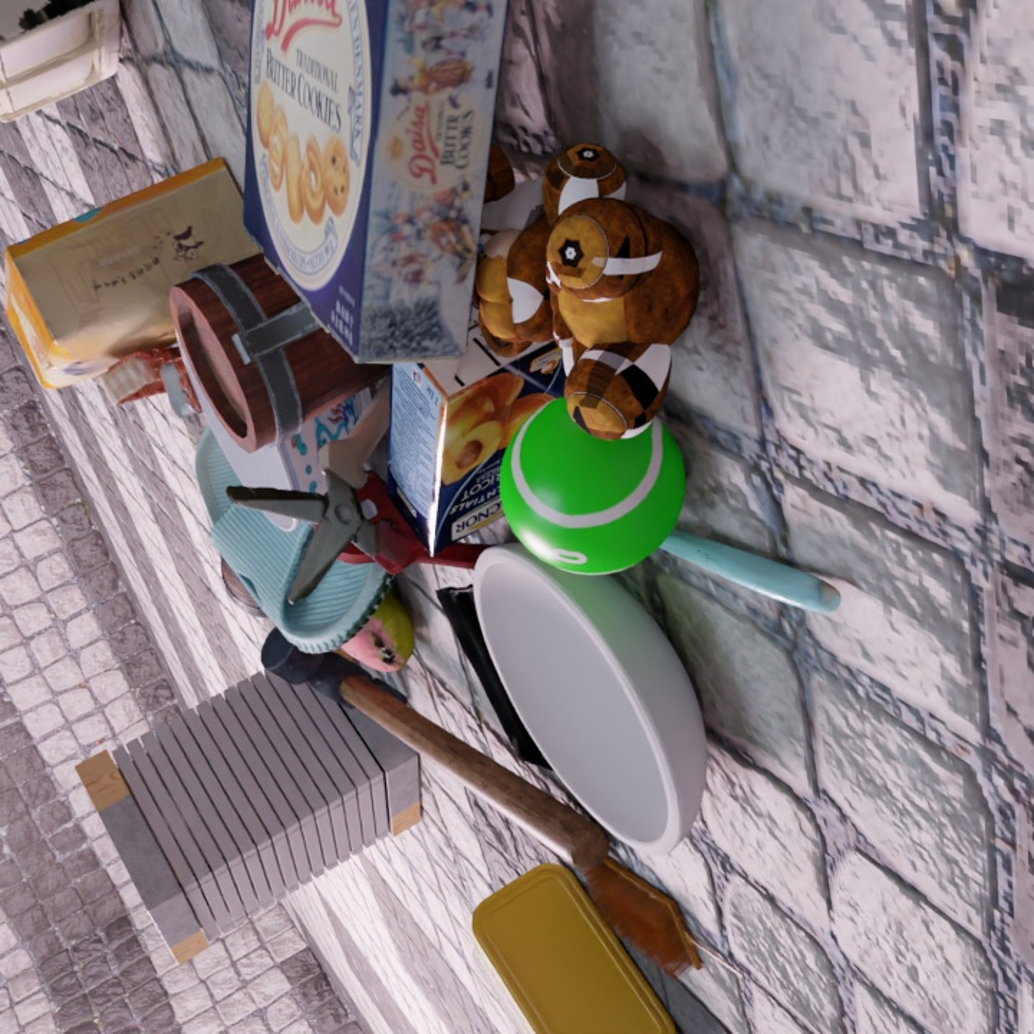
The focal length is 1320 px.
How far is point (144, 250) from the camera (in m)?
0.830
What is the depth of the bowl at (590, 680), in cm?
57.6
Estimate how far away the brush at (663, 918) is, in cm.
71.3
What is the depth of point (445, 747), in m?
0.849
